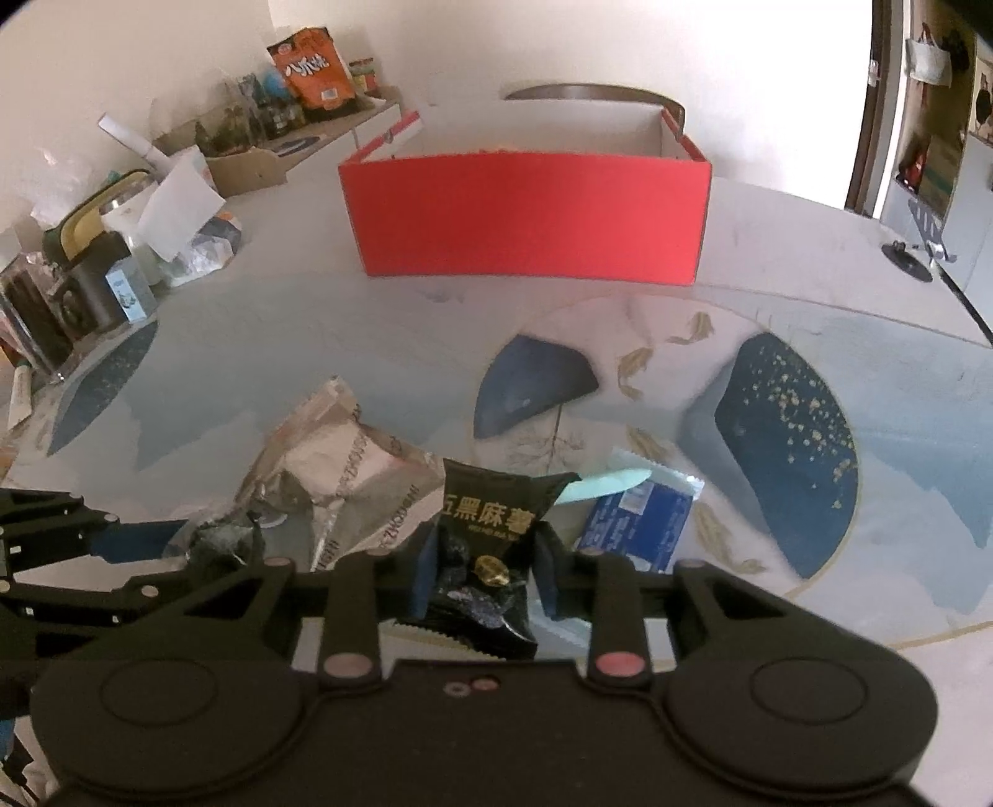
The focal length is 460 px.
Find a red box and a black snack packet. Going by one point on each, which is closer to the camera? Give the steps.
Red box: pixel (574, 211), depth ≈ 30.4 cm
Black snack packet: pixel (491, 514), depth ≈ 14.2 cm
Comparison: 14.2 < 30.4
Closer to the camera: black snack packet
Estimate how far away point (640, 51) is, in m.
0.808
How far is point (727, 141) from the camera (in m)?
0.930
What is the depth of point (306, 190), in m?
0.591
